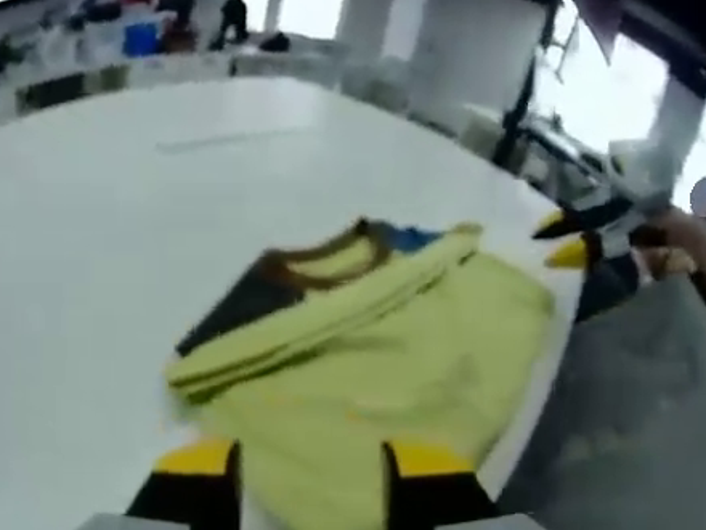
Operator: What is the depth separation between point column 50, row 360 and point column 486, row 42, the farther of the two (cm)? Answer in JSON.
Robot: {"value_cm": 363.4}
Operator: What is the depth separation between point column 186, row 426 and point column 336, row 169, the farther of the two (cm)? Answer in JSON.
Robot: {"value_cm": 34.6}
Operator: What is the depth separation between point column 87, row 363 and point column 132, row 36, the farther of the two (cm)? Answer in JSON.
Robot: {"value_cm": 139.4}
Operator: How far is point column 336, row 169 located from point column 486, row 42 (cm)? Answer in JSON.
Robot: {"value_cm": 486.6}
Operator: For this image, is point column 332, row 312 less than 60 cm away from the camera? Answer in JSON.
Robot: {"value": true}
